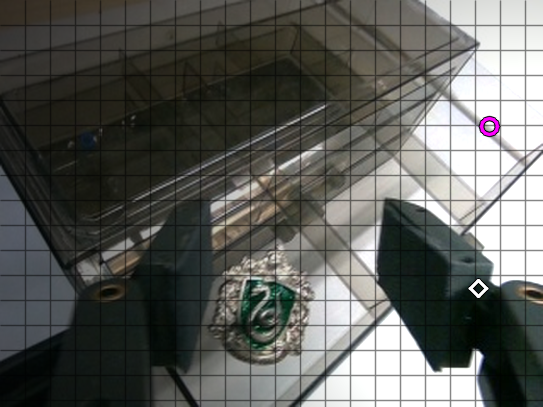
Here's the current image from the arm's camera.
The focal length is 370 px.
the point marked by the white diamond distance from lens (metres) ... 0.07
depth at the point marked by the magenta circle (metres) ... 0.22
